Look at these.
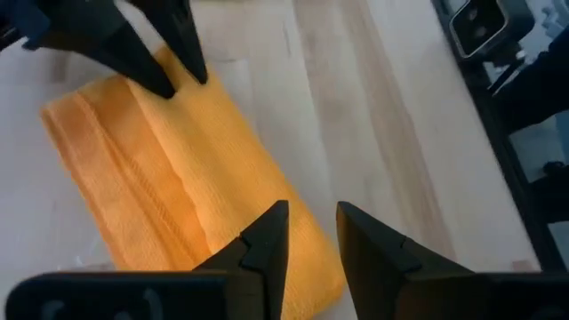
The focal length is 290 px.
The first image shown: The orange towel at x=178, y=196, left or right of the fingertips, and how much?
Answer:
Left 3.1 inches.
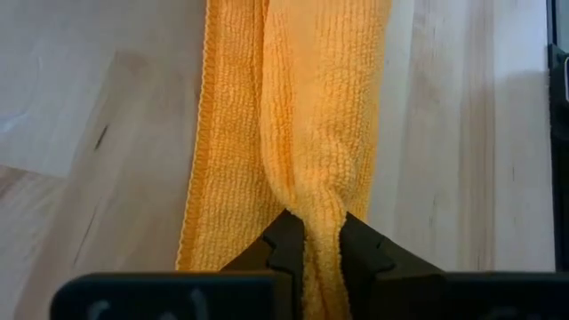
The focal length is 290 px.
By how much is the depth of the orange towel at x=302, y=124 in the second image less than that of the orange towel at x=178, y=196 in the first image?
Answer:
3.6 inches.
